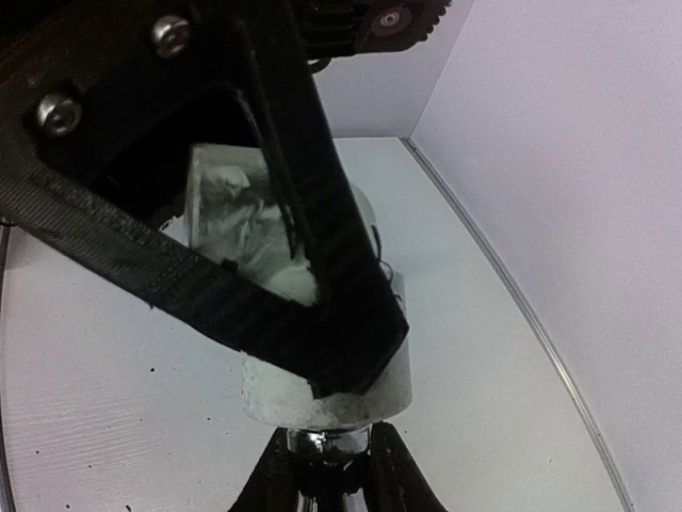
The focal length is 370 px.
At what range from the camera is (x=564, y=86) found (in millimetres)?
433

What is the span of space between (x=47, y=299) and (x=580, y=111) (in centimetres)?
74.7

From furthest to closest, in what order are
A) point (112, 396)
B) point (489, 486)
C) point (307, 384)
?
point (489, 486) > point (112, 396) > point (307, 384)

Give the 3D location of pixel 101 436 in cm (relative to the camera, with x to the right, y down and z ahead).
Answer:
(-22.7, 17.7, 28.2)

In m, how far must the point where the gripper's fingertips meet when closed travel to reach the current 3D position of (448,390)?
0.368

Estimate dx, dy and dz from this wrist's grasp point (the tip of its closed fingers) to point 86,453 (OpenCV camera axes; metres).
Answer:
(-0.242, 0.141, 0.172)

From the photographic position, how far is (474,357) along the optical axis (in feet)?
1.495

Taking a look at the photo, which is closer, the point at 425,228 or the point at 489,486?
the point at 489,486

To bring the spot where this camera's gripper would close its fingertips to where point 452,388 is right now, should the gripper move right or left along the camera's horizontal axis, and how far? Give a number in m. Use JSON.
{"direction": "right", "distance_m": 0.145}

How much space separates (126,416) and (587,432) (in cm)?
61.5

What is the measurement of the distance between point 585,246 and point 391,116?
440 millimetres

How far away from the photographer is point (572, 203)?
46.3 centimetres

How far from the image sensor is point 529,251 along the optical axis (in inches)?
21.61

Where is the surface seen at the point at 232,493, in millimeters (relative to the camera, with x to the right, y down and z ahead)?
(-95, 224, 290)

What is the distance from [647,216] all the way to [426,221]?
13.79 inches

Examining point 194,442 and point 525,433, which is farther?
point 525,433

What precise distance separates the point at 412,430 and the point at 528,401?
18.9 centimetres

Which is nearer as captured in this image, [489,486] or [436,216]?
[489,486]

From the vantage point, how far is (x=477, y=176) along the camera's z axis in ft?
2.046

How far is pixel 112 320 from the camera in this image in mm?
356

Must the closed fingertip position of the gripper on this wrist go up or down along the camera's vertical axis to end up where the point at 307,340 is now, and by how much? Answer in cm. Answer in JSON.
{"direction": "up", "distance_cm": 3.9}

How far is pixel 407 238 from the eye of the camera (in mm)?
556

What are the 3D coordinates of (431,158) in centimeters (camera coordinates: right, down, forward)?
(20.2, -20.3, 72.4)

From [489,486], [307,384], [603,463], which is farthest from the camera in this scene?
[603,463]

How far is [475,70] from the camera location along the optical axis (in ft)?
1.886

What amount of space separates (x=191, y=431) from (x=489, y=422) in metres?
0.349

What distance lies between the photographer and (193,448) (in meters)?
0.306
